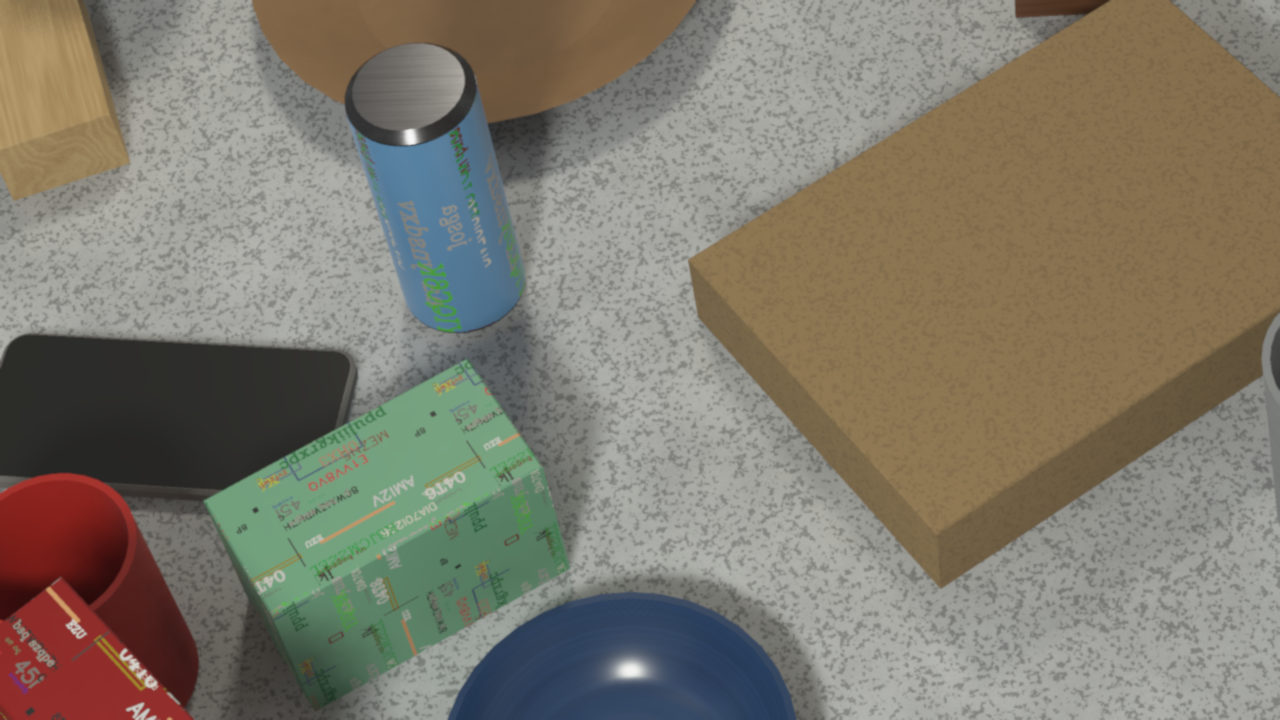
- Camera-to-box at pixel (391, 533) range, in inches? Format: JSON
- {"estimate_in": 42.6}
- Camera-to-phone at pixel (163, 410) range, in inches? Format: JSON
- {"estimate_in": 47.8}
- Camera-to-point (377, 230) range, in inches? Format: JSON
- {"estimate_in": 49.9}
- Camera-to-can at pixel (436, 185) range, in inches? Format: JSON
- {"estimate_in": 45.0}
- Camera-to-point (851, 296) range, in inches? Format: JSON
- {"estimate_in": 45.7}
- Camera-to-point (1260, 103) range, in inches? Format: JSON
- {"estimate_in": 47.0}
